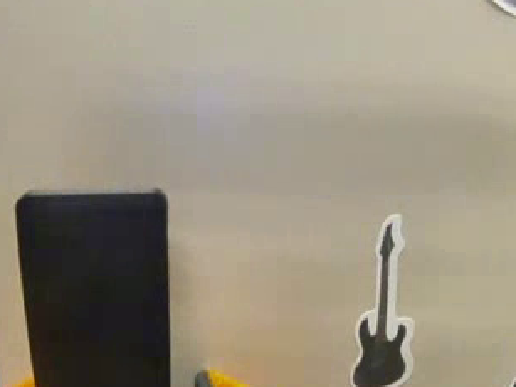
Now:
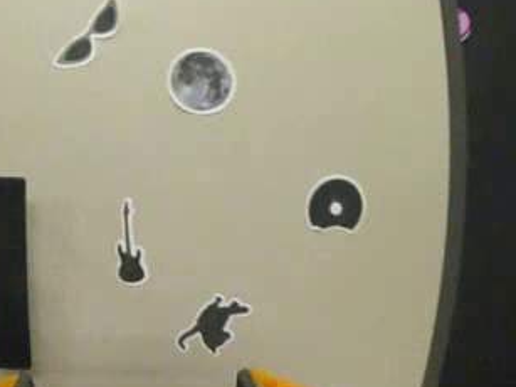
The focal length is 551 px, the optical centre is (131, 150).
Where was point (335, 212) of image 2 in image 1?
out of view
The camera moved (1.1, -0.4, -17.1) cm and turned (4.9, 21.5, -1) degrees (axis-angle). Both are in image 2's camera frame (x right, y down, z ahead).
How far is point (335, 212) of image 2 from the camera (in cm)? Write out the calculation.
In image 1: out of view, so can't triangulate
Estimated depth ≈ 38.6 cm
